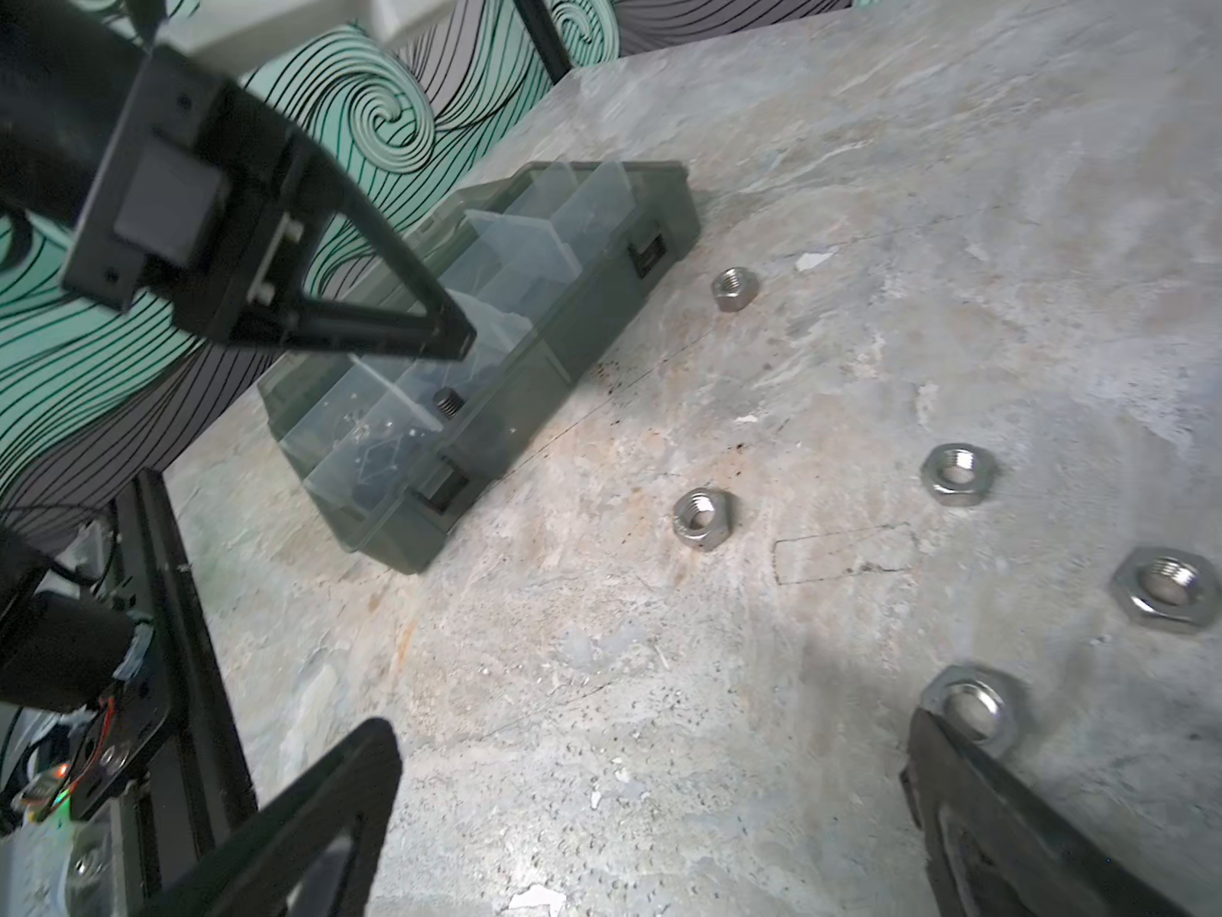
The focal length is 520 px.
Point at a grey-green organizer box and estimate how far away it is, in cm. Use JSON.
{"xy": [375, 450], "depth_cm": 31.9}
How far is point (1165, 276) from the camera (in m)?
0.213
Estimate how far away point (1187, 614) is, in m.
0.145
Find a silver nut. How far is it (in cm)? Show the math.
Pixel: (1164, 581)
Endpoints: (1159, 627), (1177, 549)
Span in pixels = √((1177 − 1159)² + (627 − 549)²) = 80 px
Actual span ≈ 2.3 cm
Distance from the camera = focal length × actual span / span in pixels = 520 × 2.3 / 80 = 14.9 cm
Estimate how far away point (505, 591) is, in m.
0.268
